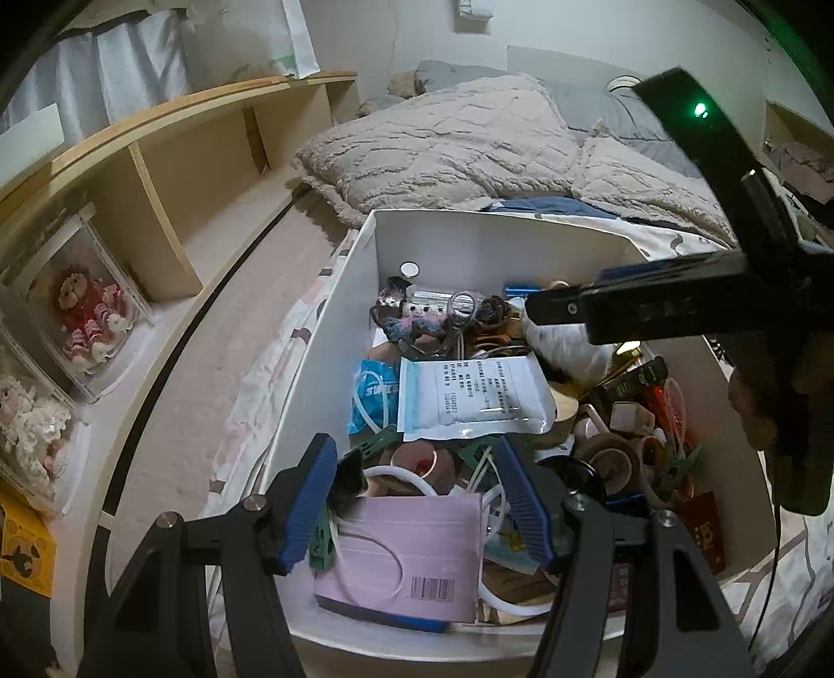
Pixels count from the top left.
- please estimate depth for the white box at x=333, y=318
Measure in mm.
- 187 mm
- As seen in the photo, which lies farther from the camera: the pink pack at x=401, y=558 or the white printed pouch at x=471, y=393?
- The white printed pouch
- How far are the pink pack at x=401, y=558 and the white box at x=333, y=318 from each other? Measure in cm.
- 13.8 cm
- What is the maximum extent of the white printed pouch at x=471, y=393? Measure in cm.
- 9.7 cm
